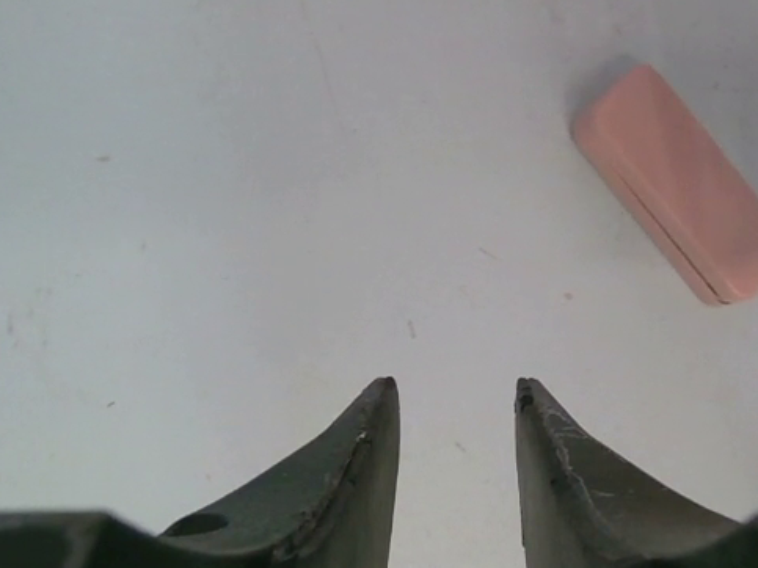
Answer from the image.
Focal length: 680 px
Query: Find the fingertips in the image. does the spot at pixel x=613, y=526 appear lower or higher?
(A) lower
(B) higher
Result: (A) lower
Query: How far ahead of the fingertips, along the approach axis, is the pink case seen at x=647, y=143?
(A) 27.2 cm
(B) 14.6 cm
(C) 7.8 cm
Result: (A) 27.2 cm
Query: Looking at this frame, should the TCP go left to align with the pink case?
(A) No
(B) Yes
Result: (A) No
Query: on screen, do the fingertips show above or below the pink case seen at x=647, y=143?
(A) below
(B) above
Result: (A) below
